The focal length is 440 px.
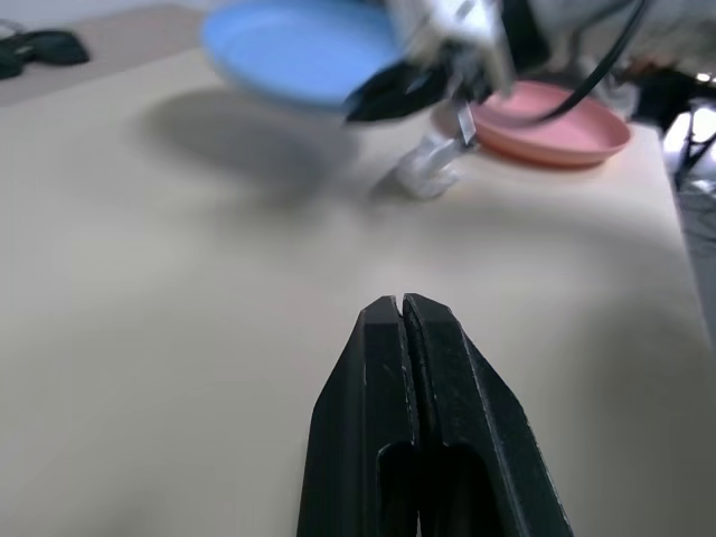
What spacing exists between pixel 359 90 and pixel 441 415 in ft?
0.74

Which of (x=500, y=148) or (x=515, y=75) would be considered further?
(x=500, y=148)

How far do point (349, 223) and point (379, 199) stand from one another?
0.04 m

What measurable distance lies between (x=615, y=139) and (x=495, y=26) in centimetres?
30.6

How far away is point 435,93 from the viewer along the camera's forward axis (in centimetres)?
25.1

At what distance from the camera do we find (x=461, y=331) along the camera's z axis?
76mm

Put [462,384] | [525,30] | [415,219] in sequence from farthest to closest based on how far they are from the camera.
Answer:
[415,219] → [525,30] → [462,384]

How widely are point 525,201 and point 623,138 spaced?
187 millimetres

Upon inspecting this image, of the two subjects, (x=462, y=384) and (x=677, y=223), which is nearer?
(x=462, y=384)

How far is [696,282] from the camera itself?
12.14 inches

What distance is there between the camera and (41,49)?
47.9cm

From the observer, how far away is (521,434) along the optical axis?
6.0 centimetres

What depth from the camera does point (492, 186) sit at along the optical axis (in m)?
0.38

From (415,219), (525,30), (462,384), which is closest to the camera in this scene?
(462,384)

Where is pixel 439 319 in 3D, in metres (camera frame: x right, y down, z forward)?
(0.014, 0.009, 0.078)

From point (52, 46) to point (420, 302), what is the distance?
58.9cm

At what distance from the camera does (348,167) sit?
373 millimetres

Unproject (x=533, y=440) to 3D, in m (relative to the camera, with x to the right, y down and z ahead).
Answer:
(0.024, 0.024, 0.060)

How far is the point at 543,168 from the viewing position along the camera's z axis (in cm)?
41.7

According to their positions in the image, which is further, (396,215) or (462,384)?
(396,215)

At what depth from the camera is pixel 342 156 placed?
0.39 m

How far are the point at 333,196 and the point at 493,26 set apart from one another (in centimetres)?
15.7

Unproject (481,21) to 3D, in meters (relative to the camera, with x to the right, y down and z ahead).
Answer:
(0.063, -0.127, 0.225)
